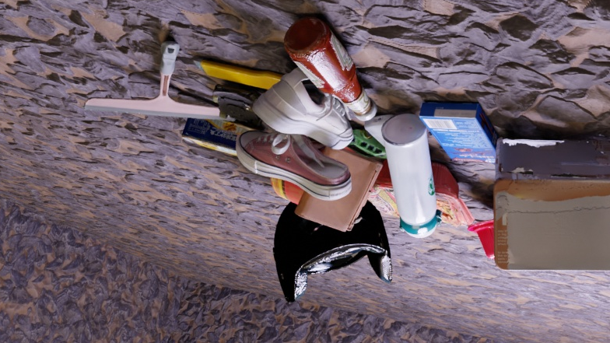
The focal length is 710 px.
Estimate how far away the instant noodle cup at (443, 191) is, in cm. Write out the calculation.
Edge pixels: (369, 200), (471, 214)
Real size: about 18.4 cm
Size in pixels = sqrt((471 - 369)^2 + (214 - 200)^2) = 103 px
Depth = focal length * real size / size in pixels = 710 * 18.4 / 103 = 126.8 cm
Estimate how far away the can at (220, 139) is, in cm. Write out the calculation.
Edge pixels: (181, 136), (250, 128)
Real size: about 12.5 cm
Size in pixels = sqrt((250 - 181)^2 + (136 - 128)^2) = 69 px
Depth = focal length * real size / size in pixels = 710 * 12.5 / 69 = 128.6 cm
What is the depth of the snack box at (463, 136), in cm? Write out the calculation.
Edge pixels: (428, 130), (495, 130)
Real size: about 9.8 cm
Size in pixels = 495 - 428 = 67 px
Depth = focal length * real size / size in pixels = 710 * 9.8 / 67 = 103.9 cm
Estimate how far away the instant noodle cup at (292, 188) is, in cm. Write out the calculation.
Edge pixels: (270, 180), (350, 181)
Real size: about 14.1 cm
Size in pixels = sqrt((350 - 270)^2 + (181 - 180)^2) = 80 px
Depth = focal length * real size / size in pixels = 710 * 14.1 / 80 = 125.1 cm
